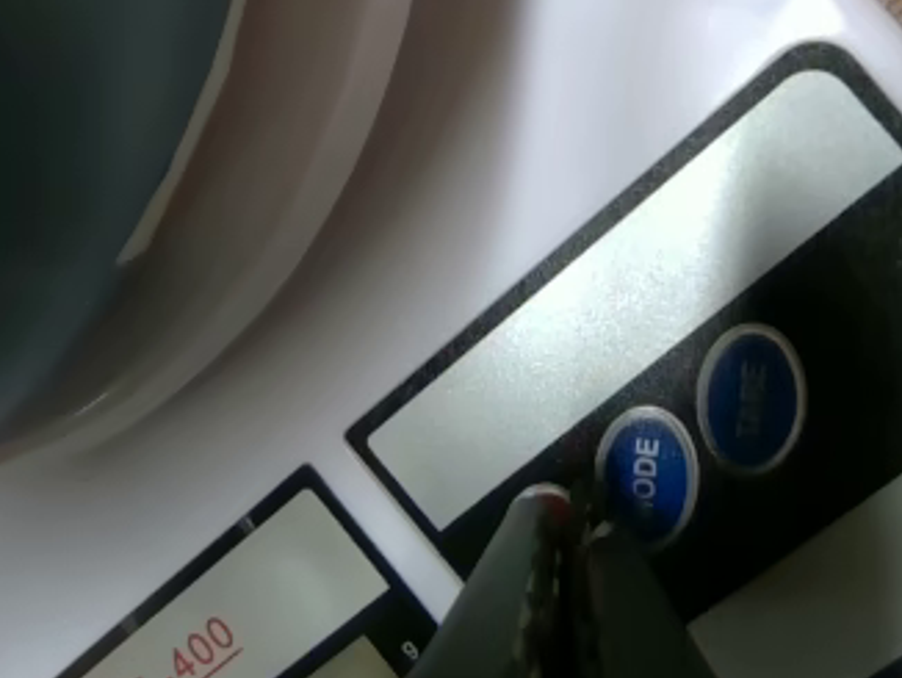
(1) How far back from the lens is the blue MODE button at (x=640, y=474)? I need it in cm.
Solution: Approx. 9.5cm.
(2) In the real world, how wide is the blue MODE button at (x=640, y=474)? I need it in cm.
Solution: Approx. 1.0cm.
